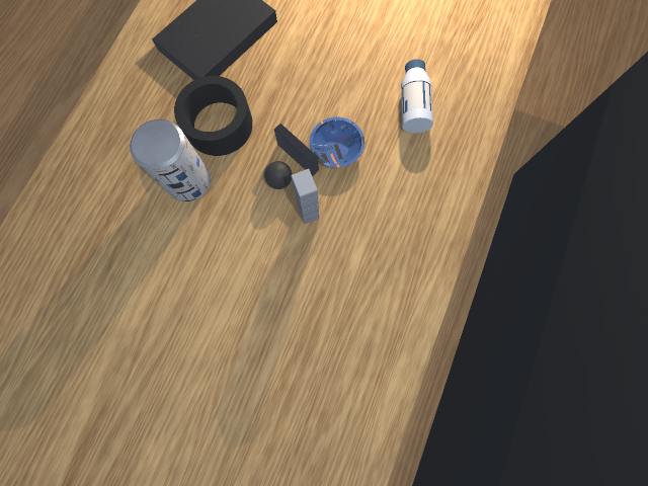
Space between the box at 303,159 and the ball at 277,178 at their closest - 0.7 inches
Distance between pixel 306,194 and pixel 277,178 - 4.0 inches
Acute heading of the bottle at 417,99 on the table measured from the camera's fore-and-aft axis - 2 deg
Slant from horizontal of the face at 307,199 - 89 deg
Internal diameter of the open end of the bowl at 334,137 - 2.8 inches
